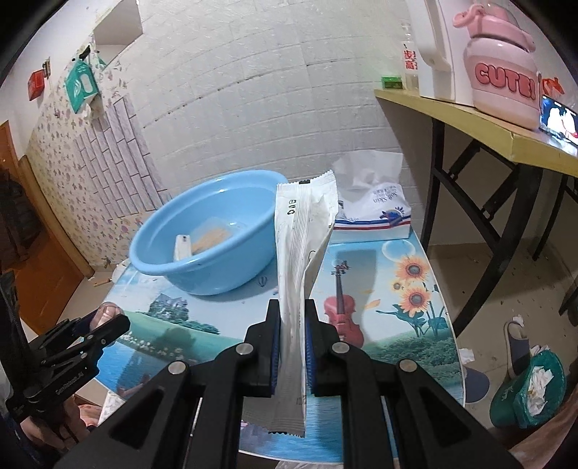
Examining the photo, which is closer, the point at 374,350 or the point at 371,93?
the point at 374,350

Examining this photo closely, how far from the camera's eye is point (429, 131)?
551 mm

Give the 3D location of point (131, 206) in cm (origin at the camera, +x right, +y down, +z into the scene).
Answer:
(-85.8, -22.4, 96.5)

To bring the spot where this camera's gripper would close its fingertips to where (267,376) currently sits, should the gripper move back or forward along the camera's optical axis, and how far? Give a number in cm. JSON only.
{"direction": "back", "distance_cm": 6.1}

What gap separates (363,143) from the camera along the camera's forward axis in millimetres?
638

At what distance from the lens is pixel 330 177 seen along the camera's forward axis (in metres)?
0.17

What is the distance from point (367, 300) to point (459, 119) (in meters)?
0.24

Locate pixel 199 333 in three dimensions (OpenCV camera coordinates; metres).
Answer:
(-0.111, 0.107, 0.243)

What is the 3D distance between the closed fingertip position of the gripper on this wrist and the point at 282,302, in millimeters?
18

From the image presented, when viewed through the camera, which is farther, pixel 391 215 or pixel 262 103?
pixel 262 103

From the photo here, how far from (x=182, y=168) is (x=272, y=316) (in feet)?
2.90

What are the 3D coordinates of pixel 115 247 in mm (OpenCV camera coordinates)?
(-1277, -1, 1249)

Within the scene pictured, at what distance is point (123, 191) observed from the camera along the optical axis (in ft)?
2.94

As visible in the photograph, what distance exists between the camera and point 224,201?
40.0cm

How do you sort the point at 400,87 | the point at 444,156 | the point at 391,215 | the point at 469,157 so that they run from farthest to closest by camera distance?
the point at 444,156
the point at 400,87
the point at 469,157
the point at 391,215

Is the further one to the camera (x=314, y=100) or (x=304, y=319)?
(x=314, y=100)

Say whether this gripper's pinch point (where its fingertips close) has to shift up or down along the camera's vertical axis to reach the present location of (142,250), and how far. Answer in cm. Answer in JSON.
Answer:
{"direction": "up", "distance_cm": 3.2}

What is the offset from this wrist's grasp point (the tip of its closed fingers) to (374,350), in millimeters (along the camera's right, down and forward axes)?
(81, 63, 58)

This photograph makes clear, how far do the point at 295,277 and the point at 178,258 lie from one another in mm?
237

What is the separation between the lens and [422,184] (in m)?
0.68

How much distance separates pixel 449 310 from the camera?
27.21 inches

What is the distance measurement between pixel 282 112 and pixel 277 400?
0.73 m

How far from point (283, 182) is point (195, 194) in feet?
0.64

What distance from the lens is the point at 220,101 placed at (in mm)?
597

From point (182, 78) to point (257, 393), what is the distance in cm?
87.1

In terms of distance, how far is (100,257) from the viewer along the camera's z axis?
140.1 centimetres

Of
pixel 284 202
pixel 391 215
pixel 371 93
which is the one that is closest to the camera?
pixel 284 202
